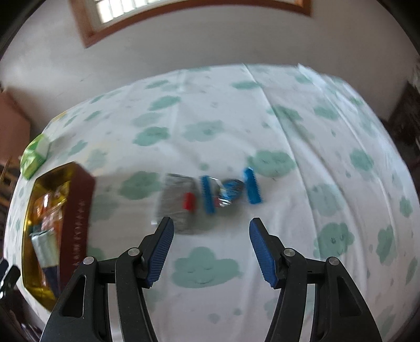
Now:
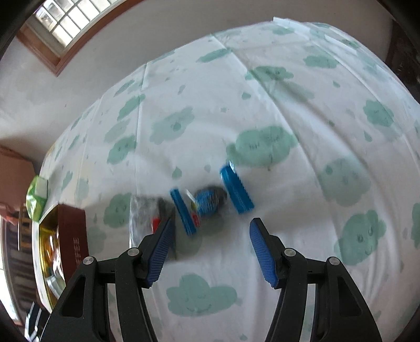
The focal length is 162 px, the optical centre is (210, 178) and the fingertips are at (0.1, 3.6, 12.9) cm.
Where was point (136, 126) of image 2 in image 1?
[169, 121]
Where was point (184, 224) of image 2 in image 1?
[205, 204]
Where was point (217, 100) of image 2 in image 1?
[243, 122]
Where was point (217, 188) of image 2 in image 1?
[239, 181]
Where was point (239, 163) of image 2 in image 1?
[253, 170]
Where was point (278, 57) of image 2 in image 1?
[294, 102]
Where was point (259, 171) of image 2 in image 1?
[267, 179]
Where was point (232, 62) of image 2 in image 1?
[258, 96]
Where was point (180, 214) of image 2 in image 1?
[204, 196]
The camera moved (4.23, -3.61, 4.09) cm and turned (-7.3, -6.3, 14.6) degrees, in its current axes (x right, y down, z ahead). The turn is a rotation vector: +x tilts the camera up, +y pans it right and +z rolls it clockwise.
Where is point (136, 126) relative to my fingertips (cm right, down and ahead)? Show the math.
Same point in image 1: (169, 121)
Lens distortion: too large to triangulate
Depth ≈ 21.9 cm
Right of the camera ≈ -11.3 cm
Down from the camera ≈ -7.8 cm
Offset = (right, down, depth) − fingertips = (-11.3, -7.8, 21.9) − (0.1, 3.6, 12.9) = (-11.4, -11.4, 9.0) cm
Between the fingers? no
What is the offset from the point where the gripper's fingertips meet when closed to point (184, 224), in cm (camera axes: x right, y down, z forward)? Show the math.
Same point in image 1: (205, 204)
Lens distortion: small
With the camera's turn undone = (205, 204) rotated by (7.3, 6.3, -14.6) degrees = (227, 182)
Shift in x = 227 − 184 = 43 px
Pixels from centre = 227 − 210 = 17 px
Depth = (focal length × move right − pixels from centre × move ahead) / shift = (162 × 4.23 − 17 × 4.09) / 43 = (685.26 − 69.53) / 43 = 615.73 / 43 = 14.3 cm
Right of the camera ≈ -2.4 cm
Down from the camera ≈ 4.2 cm
Offset = (right, down, depth) − fingertips = (-2.4, 4.2, 14.3) − (0.1, 3.6, 12.9) = (-2.5, 0.6, 1.4) cm
Between the fingers? maybe
